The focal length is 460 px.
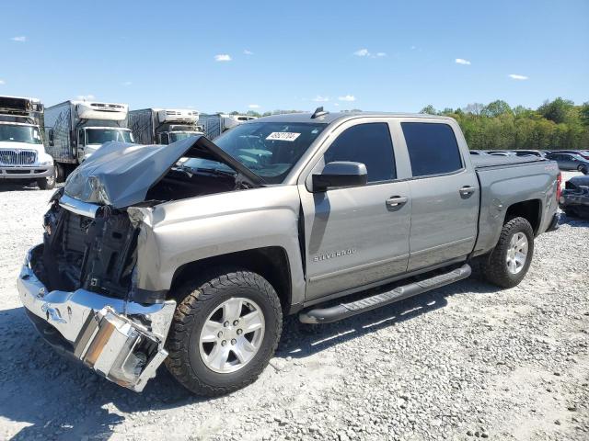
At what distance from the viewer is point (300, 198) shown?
326 cm

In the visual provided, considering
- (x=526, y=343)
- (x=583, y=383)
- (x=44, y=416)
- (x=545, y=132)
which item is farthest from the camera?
(x=545, y=132)

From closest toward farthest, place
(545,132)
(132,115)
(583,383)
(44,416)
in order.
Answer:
(44,416) → (583,383) → (132,115) → (545,132)

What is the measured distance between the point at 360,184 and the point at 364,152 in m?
0.63

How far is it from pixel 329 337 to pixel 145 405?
5.37 feet

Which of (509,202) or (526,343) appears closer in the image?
(526,343)

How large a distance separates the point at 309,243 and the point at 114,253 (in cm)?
131

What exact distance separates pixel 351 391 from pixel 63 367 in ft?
6.88

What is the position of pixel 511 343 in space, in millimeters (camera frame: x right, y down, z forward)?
(1886, 1069, 3994)

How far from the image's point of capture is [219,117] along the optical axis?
23.9 metres

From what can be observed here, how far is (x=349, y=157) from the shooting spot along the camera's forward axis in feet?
12.1

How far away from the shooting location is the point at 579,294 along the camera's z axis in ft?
17.3

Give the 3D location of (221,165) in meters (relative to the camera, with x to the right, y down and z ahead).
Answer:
(-0.60, -0.45, 3.75)

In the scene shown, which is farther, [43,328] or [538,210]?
[538,210]

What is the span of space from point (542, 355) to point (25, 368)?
159 inches

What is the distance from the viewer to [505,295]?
520cm

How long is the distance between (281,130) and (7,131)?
572 inches

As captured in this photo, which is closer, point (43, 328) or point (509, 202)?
point (43, 328)

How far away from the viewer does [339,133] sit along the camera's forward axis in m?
3.66

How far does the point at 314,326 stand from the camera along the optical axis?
13.8 ft

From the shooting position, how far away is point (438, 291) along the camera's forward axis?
5312 mm

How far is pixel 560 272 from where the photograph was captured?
6.11 m

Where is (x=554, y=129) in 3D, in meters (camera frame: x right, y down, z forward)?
(30.25, -10.65, 53.41)
